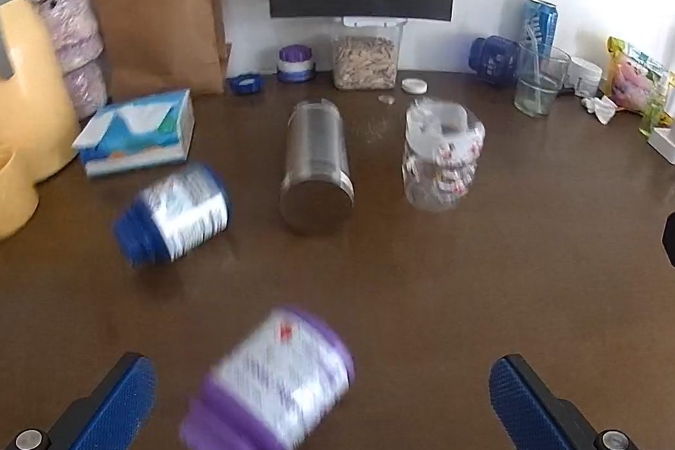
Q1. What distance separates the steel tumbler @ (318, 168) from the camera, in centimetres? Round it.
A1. About 32 cm

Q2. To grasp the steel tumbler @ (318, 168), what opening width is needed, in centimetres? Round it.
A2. About 6 cm

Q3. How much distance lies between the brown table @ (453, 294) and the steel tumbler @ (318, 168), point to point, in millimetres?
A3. About 150 mm

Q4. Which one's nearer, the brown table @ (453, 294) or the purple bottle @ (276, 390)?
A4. The purple bottle

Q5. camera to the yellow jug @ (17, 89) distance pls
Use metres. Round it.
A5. About 0.35 m

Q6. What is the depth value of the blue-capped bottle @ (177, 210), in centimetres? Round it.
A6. About 30 cm

